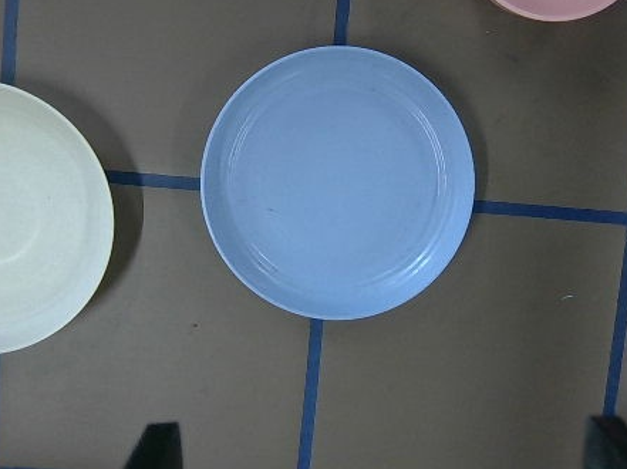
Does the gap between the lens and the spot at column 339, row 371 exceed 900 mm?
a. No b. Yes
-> a
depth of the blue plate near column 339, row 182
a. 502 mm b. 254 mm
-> a
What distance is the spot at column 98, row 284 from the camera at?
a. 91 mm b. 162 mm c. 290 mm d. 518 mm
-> d
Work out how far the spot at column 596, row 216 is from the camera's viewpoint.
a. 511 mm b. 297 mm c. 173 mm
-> a
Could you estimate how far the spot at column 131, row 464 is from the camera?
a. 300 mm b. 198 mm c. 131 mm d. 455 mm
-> c
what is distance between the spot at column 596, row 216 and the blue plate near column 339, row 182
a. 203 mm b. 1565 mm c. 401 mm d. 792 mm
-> a
